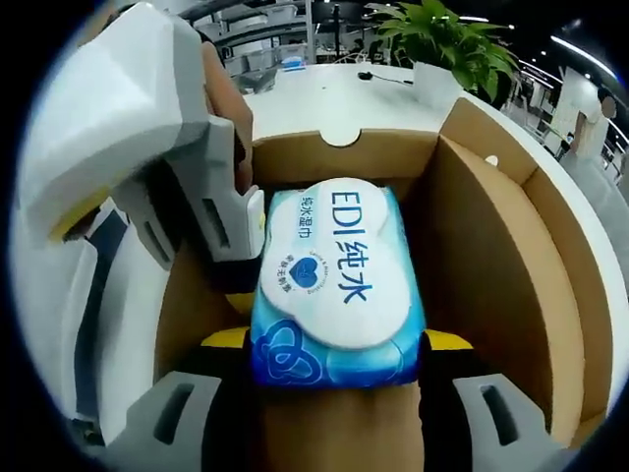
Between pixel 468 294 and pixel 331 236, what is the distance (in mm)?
90

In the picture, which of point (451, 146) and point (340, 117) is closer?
point (451, 146)

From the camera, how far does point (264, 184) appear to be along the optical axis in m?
0.153

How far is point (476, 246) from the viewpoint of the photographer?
3.82 inches

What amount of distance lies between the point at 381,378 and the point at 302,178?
14.0 cm

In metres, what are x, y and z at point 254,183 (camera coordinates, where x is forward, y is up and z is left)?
(0.151, 0.044, 0.058)

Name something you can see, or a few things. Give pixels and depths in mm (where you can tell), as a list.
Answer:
- green plant [442,49]
- open cardboard shoe box [491,256]: 84 mm

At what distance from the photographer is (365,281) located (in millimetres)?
95

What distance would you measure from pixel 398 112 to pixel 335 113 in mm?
146

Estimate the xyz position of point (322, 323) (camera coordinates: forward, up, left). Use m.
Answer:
(0.086, -0.036, 0.002)

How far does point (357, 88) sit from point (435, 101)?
0.257 metres

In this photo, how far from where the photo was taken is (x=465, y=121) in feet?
0.381

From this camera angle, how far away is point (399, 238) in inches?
4.60

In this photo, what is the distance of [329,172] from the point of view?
0.489 feet

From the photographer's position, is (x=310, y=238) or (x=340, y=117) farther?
(x=340, y=117)

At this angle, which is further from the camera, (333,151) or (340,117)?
(340,117)

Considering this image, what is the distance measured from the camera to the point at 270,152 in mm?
134

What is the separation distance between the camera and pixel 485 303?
0.085 meters
